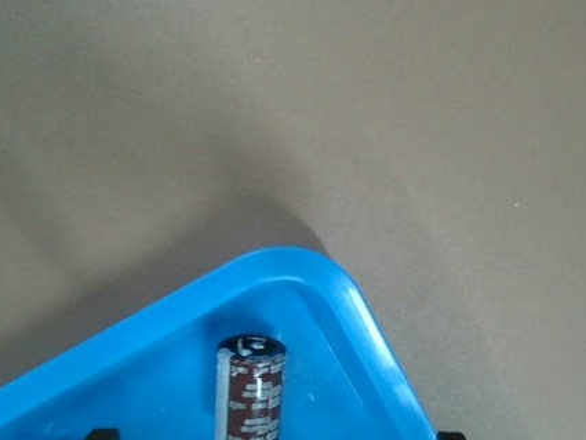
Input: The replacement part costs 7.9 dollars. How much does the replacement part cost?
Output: 7.9 dollars
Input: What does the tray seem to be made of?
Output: It looks like smooth, shiny plastic.
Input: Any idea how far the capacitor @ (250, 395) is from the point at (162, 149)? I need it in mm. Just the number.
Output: 110
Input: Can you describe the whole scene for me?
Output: One rounded corner of a blue tray comes into view at the bottom, resting on a plain grey-brown surface. Inside the tray is a dark brown cylinder with pale printed text and a light stripe down its side. Small dark tips, likely the gripper's, show at the bottom edge.
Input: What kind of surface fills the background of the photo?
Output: A plain grey-brown surface
